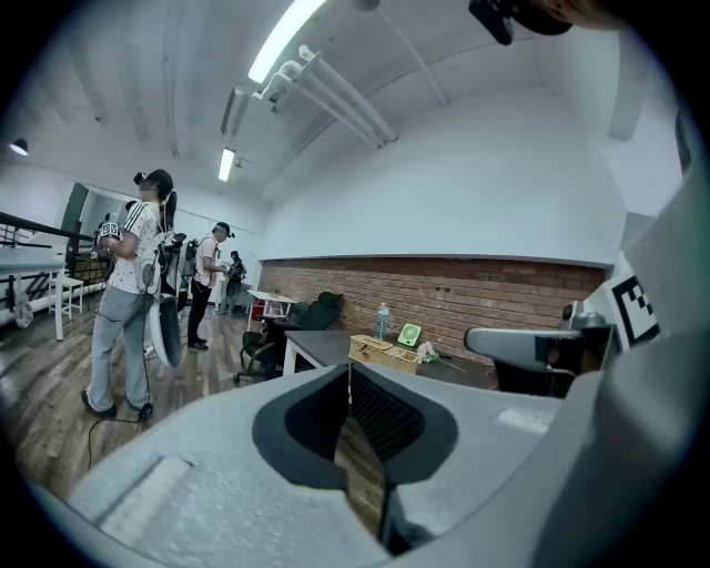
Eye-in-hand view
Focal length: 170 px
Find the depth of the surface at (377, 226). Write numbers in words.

five feet

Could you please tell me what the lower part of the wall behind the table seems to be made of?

It seems to be made of reddish-brown brick.

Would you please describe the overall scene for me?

This is a wide, fisheye view of a bright indoor room, with part of a pale gripper filling the foreground. Several people wearing caps and equipment stand on the left, while a table with a bottle and a few other items sits near the middle. An office chair is beside the table, and long lights and pipes run along the ceiling.

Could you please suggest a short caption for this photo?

People wearing equipment in a workroom

